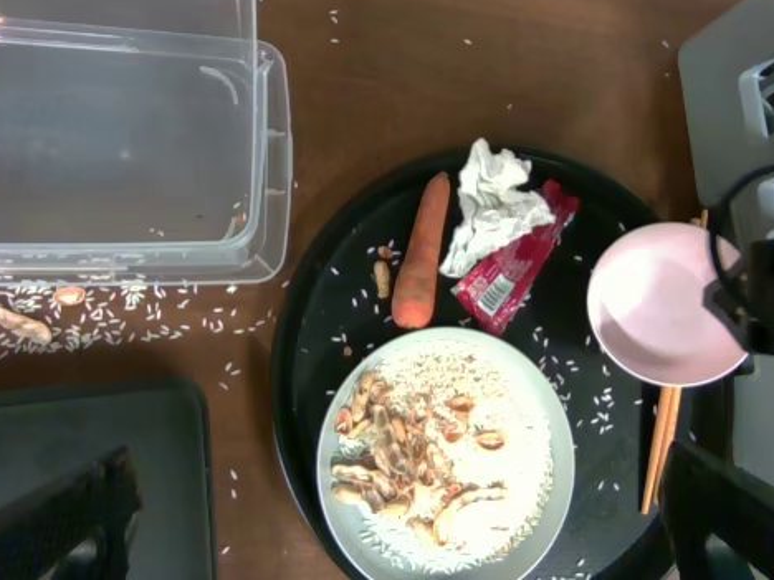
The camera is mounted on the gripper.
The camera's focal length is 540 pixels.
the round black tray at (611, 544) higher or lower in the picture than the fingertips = lower
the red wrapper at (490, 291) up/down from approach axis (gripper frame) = down 12 cm
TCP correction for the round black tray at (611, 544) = right 16 cm, then down 29 cm
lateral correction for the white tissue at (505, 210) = right
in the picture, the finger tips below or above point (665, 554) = above
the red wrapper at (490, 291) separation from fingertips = 33 cm
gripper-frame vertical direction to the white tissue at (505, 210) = down
